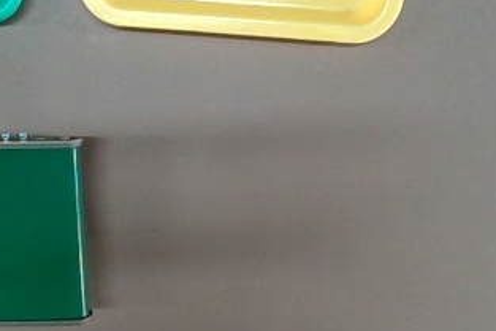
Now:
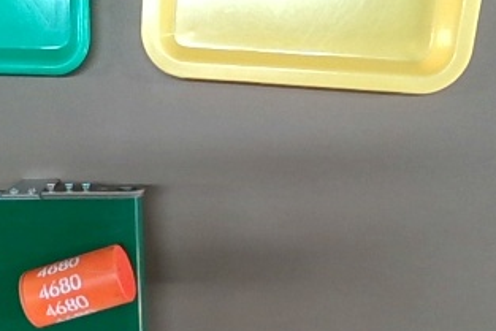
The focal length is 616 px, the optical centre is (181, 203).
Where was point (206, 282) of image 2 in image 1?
[148, 233]
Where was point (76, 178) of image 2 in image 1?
[13, 129]
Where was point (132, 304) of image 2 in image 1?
[73, 255]
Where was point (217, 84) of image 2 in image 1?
[155, 34]
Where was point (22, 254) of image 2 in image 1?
out of view
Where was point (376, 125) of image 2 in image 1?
[311, 75]
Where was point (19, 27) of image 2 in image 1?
out of view
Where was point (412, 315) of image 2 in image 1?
[347, 261]
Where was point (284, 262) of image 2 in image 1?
[224, 211]
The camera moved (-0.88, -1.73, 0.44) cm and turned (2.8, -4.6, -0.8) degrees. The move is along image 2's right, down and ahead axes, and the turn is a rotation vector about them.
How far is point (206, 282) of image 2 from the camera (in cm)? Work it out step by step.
In image 1: (148, 233)
Lens distortion: small
With the camera's turn undone = (148, 233) rotated by (-2.8, 4.6, 0.8) degrees = (197, 263)
Disparity in y = 263 - 282 = -19 px
Pixels from centre = 263 - 203 = 60 px
Depth = (focal length · move down - pixels from centre · move ahead) / disparity = (616 · (-1.73) - 60 · 0.44) / (-19) = (-1065.68 - 26.4) / (-19) = -1092.08 / (-19) = 57.5 cm
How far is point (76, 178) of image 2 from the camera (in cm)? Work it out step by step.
In image 1: (13, 129)
Lens distortion: small
With the camera's turn undone = (13, 129) rotated by (-2.8, 4.6, 0.8) degrees = (67, 159)
Disparity in y = 159 - 178 = -19 px
Pixels from centre = 159 - 203 = -44 px
Depth = (focal length · move down - pixels from centre · move ahead) / disparity = (616 · (-1.73) - (-44) · 0.44) / (-19) = (-1065.68 - (-19.36)) / (-19) = -1046.32 / (-19) = 55.1 cm
